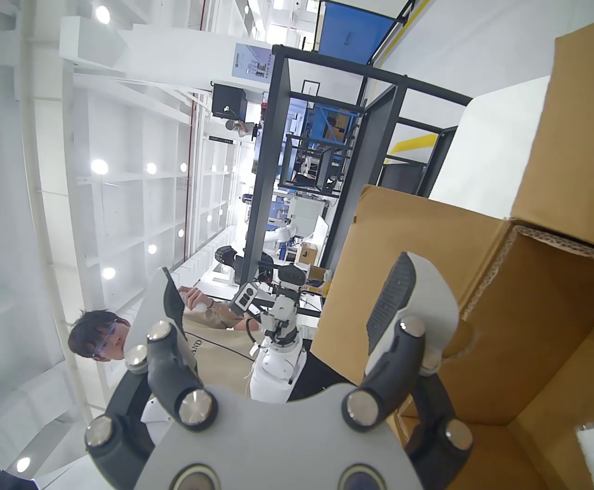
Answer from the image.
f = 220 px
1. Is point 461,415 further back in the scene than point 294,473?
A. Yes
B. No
A
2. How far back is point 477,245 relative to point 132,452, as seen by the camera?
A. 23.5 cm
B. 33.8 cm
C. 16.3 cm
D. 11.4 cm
D
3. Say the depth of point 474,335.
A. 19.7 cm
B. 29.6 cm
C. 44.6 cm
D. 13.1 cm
A
